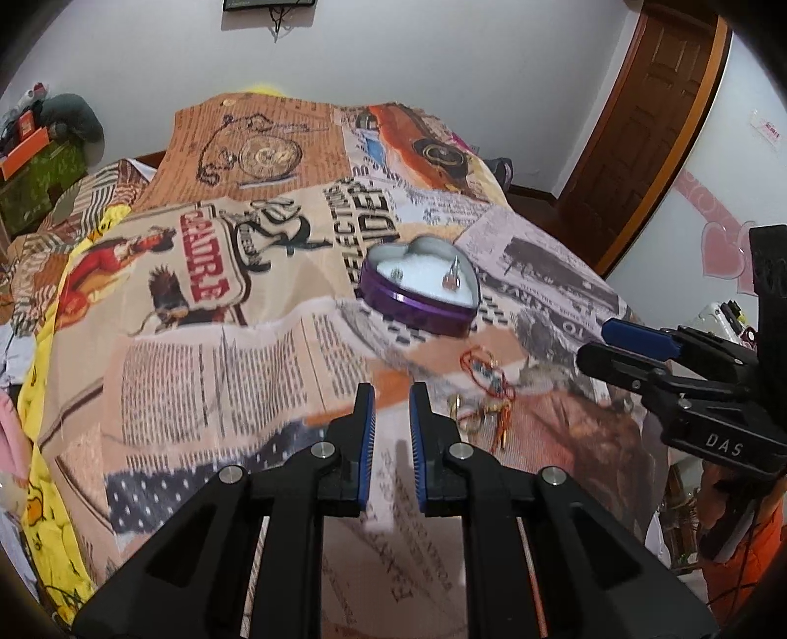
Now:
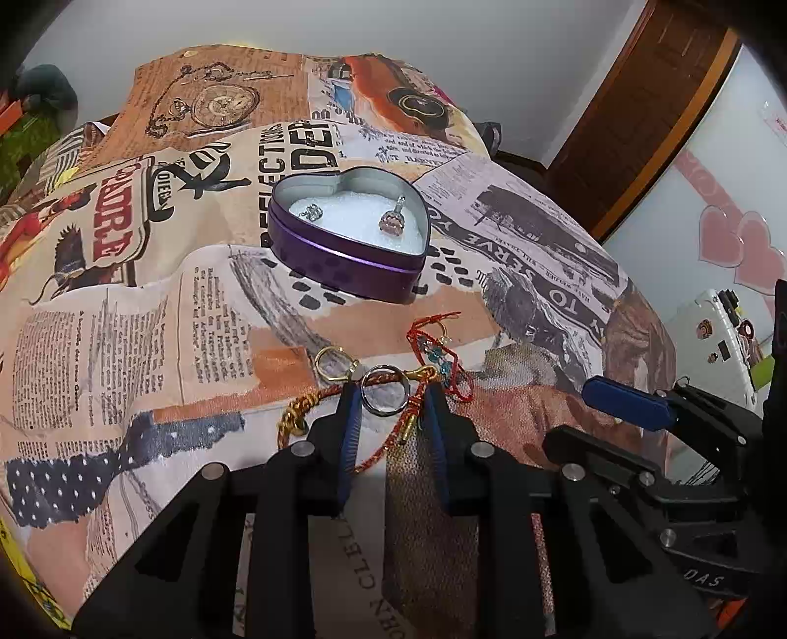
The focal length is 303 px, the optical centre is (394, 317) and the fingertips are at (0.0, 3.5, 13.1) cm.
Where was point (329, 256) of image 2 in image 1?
[414, 308]
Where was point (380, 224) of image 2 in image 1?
[443, 283]
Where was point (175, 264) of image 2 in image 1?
[286, 310]
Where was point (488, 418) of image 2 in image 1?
[524, 412]
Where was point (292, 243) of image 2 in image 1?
[386, 298]
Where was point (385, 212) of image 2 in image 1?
[445, 273]
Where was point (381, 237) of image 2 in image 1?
[445, 292]
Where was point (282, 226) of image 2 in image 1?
[378, 286]
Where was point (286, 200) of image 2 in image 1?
[375, 265]
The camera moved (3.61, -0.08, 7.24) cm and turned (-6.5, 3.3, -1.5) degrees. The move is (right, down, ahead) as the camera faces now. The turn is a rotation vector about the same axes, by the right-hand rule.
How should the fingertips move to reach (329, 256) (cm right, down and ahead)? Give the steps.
In image 1: (414, 308)
Lens distortion: small
With the camera's turn undone = (414, 308) rotated by (6.5, -3.3, 1.5) degrees = (397, 274)
Disparity in x = 397 - 329 = 68 px
Pixels from centre = 397 - 394 = 3 px
Depth = (focal length * move right - pixels from centre * move ahead) / disparity = (303 * 3.61 - 3 * 7.24) / 68 = (1093.83 - 21.72) / 68 = 1072.11 / 68 = 15.8 cm
Right of the camera = (x - centre x) * depth / focal length = (329 - 394) * 15.8 / 303 = -3.4 cm
Down from the camera = (y - centre y) * depth / focal length = (256 - 317) * 15.8 / 303 = -3.2 cm
From the fingertips = (right, down, depth) - fingertips = (-3.4, -3.2, 15.8) - (0.0, 3.5, 13.1) = (-3.4, -6.7, 2.7) cm
Is that point where the fingertips would close? no
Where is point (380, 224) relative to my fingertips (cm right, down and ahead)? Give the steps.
In image 1: (443, 283)
Lens distortion: small
With the camera's turn undone = (443, 283) rotated by (6.5, -3.3, 1.5) degrees = (427, 249)
Disparity in x = 427 - 380 = 47 px
Pixels from centre = 427 - 394 = 33 px
Depth = (focal length * move right - pixels from centre * move ahead) / disparity = (303 * 3.61 - 33 * 7.24) / 47 = (1093.83 - 238.92) / 47 = 854.91 / 47 = 18.2 cm
Right of the camera = (x - centre x) * depth / focal length = (380 - 394) * 18.2 / 303 = -0.8 cm
Down from the camera = (y - centre y) * depth / focal length = (224 - 317) * 18.2 / 303 = -5.6 cm
From the fingertips = (right, down, depth) - fingertips = (-0.8, -5.6, 18.2) - (0.0, 3.5, 13.1) = (-0.8, -9.1, 5.1) cm
Is that point where the fingertips would close? no
